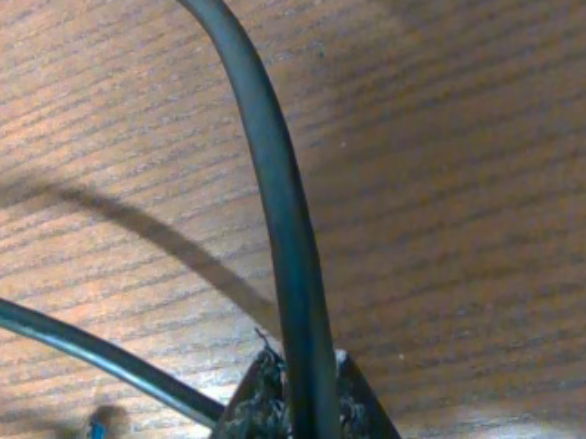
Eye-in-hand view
(1) Judging from the image, how far is the spot at pixel (2, 143) from the spot at pixel (60, 228)?
A: 25 millimeters B: 38 millimeters
Solution: A
(2) How far does the spot at pixel (60, 228) lie from the point of view of this shot?
A: 66 millimeters B: 267 millimeters C: 133 millimeters
Solution: C
(3) Nearer to camera: the spot at pixel (585, 387), or the spot at pixel (2, 143)?
A: the spot at pixel (585, 387) B: the spot at pixel (2, 143)
Solution: A
(4) Compare the spot at pixel (375, 241) with the spot at pixel (53, 147): which one is closer to the camera?
A: the spot at pixel (375, 241) B: the spot at pixel (53, 147)
Solution: A
(5) From the spot at pixel (585, 387), how far is the spot at pixel (375, 241)?
A: 138 millimeters B: 44 millimeters C: 78 millimeters
Solution: B
(6) How far are the spot at pixel (185, 161) and the spot at pixel (507, 159) from each other?
A: 63 millimeters B: 91 millimeters C: 44 millimeters
Solution: A
(7) What is the depth value of the spot at pixel (185, 161)?
A: 79 millimeters B: 122 millimeters
Solution: B
